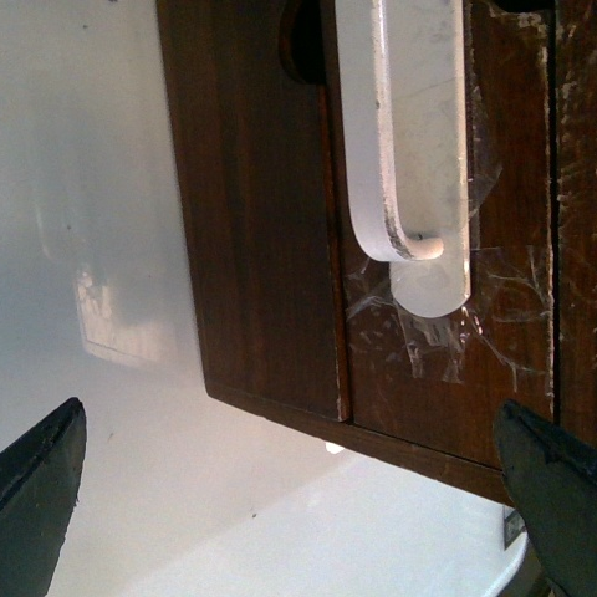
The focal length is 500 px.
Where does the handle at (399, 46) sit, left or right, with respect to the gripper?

Should be right.

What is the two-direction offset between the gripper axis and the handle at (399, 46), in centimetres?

It's 4.2 centimetres right and 6.2 centimetres up.

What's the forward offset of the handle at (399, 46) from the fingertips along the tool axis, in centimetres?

About 10.5 centimetres.

